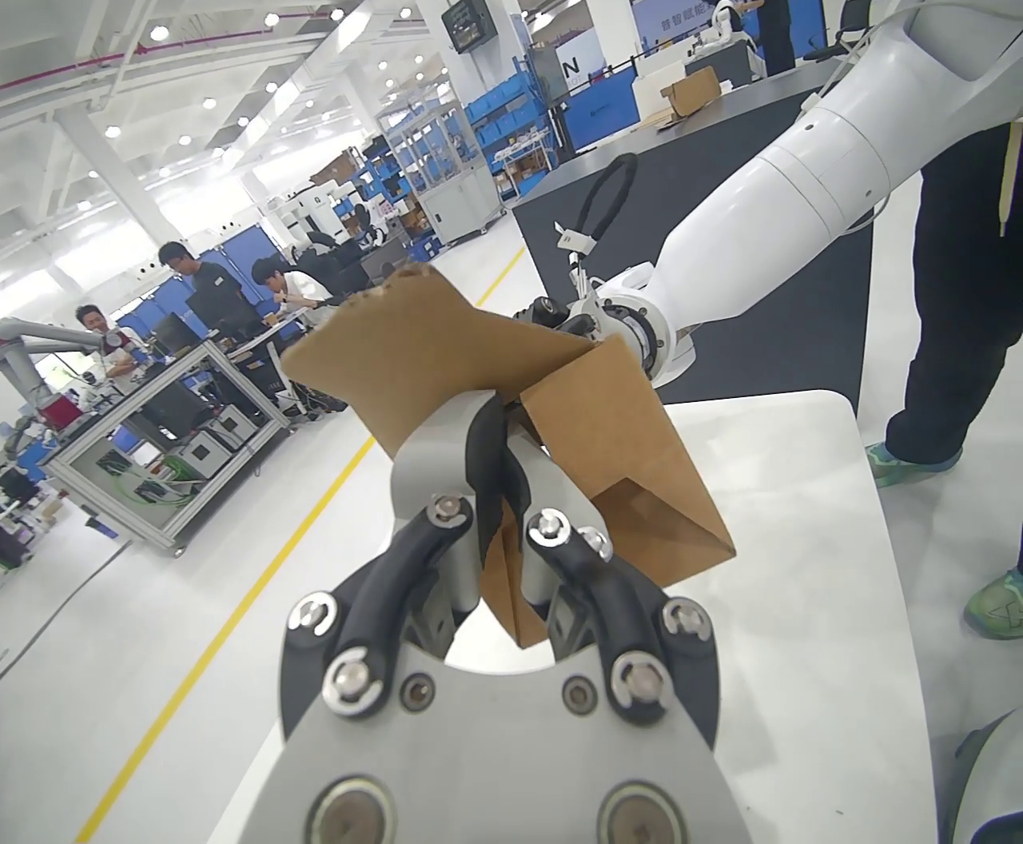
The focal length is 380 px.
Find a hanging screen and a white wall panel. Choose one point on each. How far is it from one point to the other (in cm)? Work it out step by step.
Hanging screen: at (465, 19), depth ≈ 467.1 cm
White wall panel: at (578, 75), depth ≈ 542.6 cm
Difference across the image ≈ 163.0 cm
Depth difference = 542.6 - 467.1 = 75.5 cm
Total distance = sqrt(difference across the image^2 + depth difference^2) = sqrt(163.0^2 + 75.5^2) = 179.6 cm
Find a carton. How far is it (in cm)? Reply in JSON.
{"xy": [623, 448], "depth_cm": 11.5}
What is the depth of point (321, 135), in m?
5.998
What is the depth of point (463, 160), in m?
5.009
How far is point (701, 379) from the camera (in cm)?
111.4
